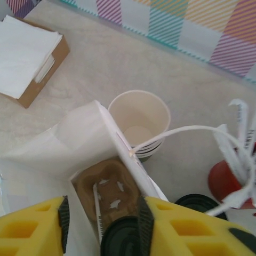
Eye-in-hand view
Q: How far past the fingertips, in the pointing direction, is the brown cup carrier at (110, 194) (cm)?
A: Roughly 25.5 cm ahead of the tips.
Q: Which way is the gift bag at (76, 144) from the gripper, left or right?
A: For the gift bag at (76, 144), it's left.
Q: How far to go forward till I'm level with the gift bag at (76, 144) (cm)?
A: Roughly 16.1 cm ahead of the tips.
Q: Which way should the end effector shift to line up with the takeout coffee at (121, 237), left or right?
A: right
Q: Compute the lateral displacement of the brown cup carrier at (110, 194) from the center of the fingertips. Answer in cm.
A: Around 1.9 cm right.
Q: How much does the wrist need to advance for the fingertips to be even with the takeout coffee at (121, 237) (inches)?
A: 4.9 in.
